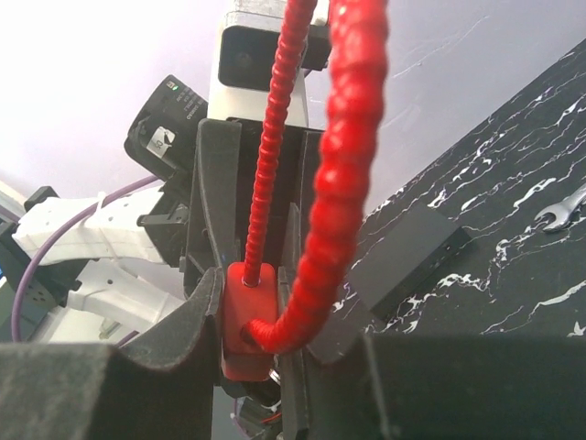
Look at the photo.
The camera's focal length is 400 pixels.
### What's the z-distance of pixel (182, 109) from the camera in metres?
0.274 m.

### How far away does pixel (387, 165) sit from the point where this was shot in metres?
0.761 m.

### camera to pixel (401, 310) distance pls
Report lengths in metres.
0.528 m.

